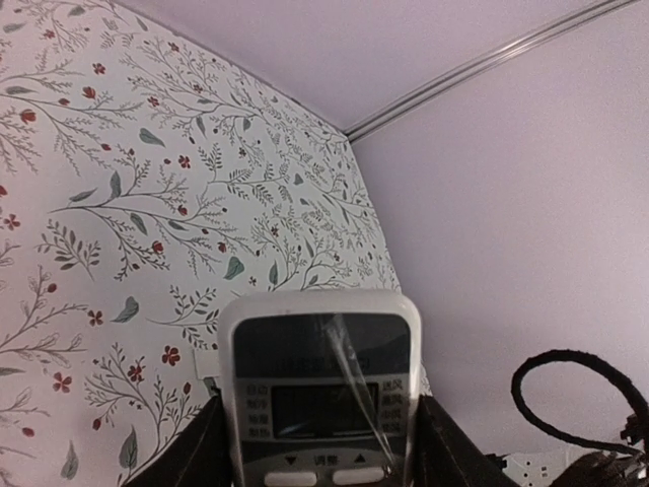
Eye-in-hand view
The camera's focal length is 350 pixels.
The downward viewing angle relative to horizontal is 29 degrees.
